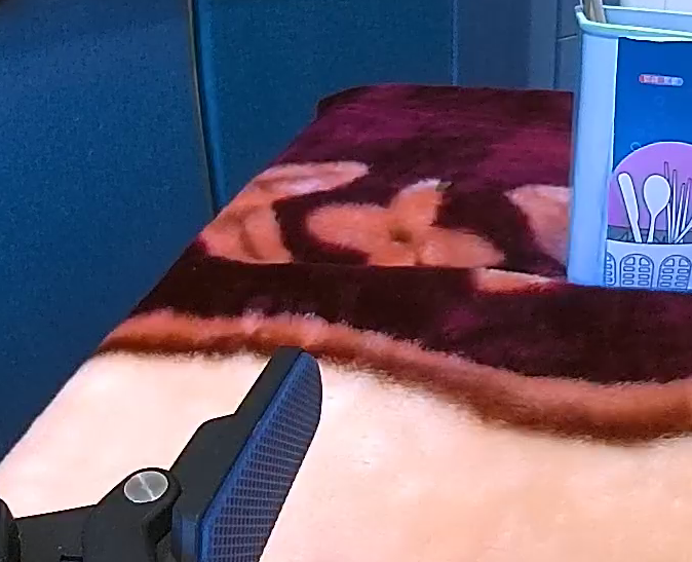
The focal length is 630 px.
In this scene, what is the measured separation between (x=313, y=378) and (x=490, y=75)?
103.5 cm

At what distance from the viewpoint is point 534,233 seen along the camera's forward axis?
1.018ft

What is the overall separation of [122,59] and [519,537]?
0.563m

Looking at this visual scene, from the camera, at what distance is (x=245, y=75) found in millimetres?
682

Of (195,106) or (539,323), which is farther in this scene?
(195,106)

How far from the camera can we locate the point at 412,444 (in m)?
0.190

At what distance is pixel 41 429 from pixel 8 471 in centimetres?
2.2

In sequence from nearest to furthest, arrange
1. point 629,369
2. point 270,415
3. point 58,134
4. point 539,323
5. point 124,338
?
point 270,415 → point 629,369 → point 539,323 → point 124,338 → point 58,134

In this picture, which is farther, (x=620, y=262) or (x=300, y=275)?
(x=300, y=275)

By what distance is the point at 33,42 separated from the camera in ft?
1.618

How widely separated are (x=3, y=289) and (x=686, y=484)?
1.906ft

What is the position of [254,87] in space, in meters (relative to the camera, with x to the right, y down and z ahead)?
(-0.111, -0.213, 0.697)

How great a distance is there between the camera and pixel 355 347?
0.769 ft

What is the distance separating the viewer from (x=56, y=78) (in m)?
0.525

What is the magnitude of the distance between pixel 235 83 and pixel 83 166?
0.657ft

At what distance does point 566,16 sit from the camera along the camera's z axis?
119.1 cm

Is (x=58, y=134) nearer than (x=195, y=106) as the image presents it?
Yes

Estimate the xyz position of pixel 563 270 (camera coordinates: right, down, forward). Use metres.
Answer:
(0.102, -0.004, 0.287)

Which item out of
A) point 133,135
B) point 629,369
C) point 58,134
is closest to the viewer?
point 629,369

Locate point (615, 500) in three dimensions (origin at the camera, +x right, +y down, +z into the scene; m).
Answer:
(0.071, 0.064, 0.158)

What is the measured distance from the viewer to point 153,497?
0.082 m

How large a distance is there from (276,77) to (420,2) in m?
0.286

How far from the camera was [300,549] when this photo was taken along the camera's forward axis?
0.532 feet
